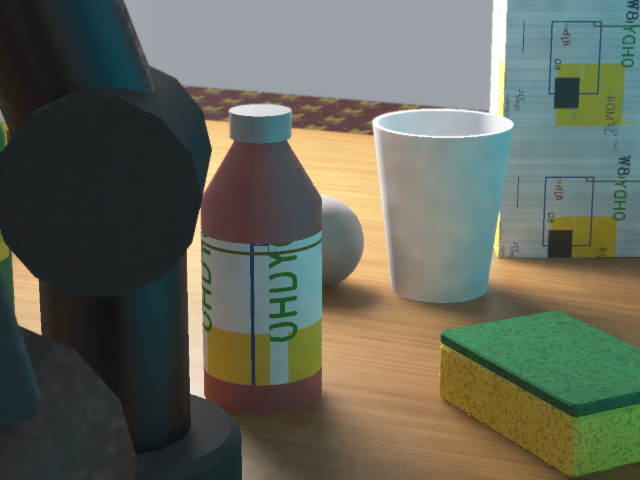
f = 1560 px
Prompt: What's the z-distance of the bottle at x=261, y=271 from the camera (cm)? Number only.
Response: 74.1

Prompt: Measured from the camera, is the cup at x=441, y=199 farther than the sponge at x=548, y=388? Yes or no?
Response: yes

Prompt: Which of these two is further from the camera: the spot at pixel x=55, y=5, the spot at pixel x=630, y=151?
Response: spot at pixel x=630, y=151

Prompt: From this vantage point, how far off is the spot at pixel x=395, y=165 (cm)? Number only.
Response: 90.8

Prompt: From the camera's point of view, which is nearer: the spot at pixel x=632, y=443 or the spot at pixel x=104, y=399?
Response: spot at pixel x=104, y=399

